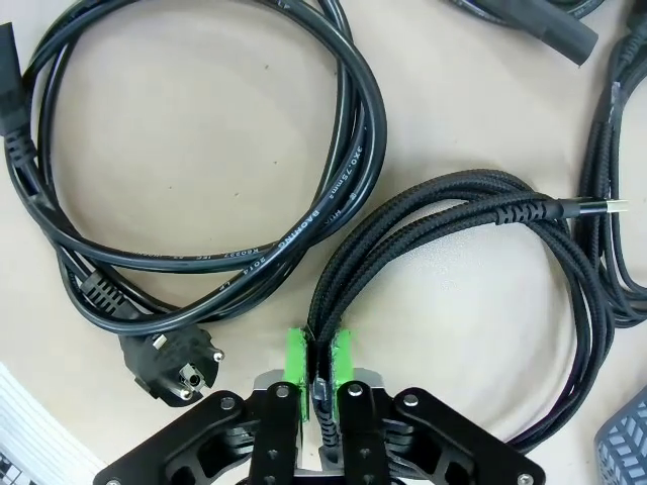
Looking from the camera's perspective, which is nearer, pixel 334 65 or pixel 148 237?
pixel 334 65

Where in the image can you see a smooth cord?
(368, 112)

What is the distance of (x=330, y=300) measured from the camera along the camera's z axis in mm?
135

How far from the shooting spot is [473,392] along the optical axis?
0.18m

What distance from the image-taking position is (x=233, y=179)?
138 millimetres

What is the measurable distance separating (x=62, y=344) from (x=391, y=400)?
7.11 inches

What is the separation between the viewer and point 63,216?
13.0 centimetres

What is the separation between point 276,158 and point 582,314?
0.16 m

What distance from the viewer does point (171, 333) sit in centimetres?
13.1

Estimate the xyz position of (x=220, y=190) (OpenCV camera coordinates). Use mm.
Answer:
(-41, -24, 139)

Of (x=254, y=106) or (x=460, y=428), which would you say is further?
(x=254, y=106)

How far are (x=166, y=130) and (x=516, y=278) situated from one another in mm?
165

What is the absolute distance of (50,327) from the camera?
0.16 metres

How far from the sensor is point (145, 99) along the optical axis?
0.12 m

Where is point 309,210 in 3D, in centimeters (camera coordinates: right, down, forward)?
(-0.4, -1.3, 11.7)

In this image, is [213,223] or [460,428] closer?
[460,428]

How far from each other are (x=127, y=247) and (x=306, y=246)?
8.4cm

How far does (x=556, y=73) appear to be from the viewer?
122 mm

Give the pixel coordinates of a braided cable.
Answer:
[454,202]
